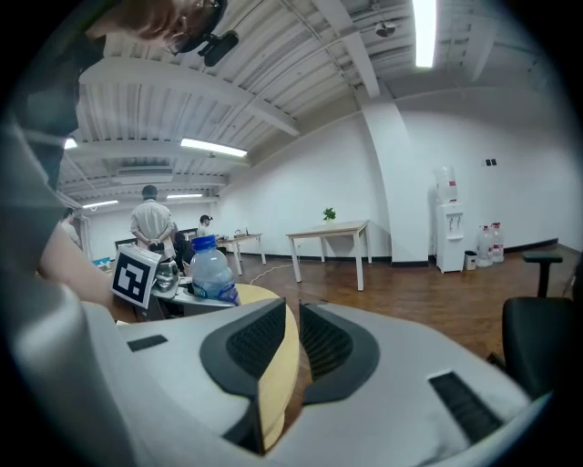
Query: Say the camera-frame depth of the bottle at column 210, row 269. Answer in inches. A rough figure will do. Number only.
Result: 7
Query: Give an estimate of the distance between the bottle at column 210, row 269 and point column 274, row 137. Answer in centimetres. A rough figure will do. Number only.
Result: 343
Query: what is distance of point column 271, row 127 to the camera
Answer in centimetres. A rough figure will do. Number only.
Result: 245
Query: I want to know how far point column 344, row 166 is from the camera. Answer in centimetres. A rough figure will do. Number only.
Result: 216
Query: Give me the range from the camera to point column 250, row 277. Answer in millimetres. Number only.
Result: 2375
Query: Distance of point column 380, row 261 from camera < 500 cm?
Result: Yes.
